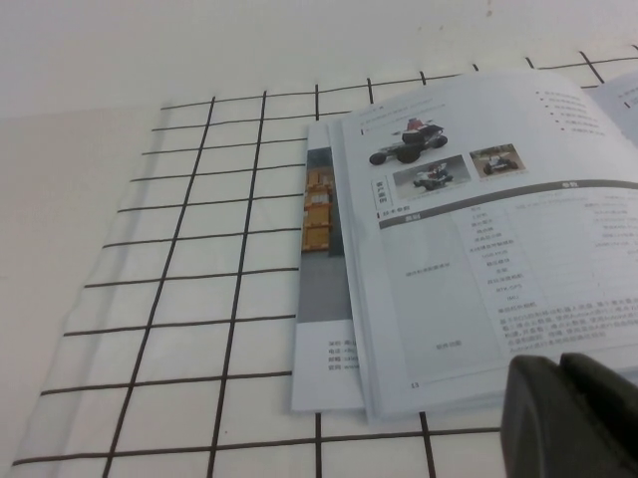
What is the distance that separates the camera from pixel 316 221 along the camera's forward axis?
0.403 metres

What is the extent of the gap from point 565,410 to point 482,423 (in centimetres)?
19.7

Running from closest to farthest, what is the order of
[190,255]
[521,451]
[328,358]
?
[521,451] → [328,358] → [190,255]

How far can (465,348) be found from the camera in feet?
0.961

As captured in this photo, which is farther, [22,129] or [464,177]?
[22,129]

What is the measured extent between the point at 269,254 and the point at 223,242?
3.7 centimetres

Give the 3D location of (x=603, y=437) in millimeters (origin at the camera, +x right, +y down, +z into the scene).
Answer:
(39, 26, 82)

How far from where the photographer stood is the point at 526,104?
44.4cm

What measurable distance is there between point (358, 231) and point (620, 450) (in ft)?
0.993

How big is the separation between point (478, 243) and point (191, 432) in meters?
0.183

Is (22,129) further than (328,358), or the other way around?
(22,129)

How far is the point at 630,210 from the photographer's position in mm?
342

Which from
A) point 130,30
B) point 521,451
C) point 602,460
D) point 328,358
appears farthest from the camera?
point 130,30

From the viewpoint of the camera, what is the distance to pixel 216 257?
0.394 meters

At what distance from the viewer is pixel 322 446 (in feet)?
0.904

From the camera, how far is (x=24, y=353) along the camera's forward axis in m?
0.346

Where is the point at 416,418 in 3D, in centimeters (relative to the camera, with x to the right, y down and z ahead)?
(4.7, 7.9, 27.8)

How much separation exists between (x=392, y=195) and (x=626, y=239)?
140 mm

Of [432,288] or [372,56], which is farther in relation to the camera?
[372,56]

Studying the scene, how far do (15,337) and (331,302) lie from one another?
18.8 cm

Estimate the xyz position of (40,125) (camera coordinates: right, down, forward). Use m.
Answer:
(-0.259, -0.115, 0.573)

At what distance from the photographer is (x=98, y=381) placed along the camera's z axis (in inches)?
12.73

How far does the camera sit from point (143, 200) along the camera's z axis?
0.457 meters
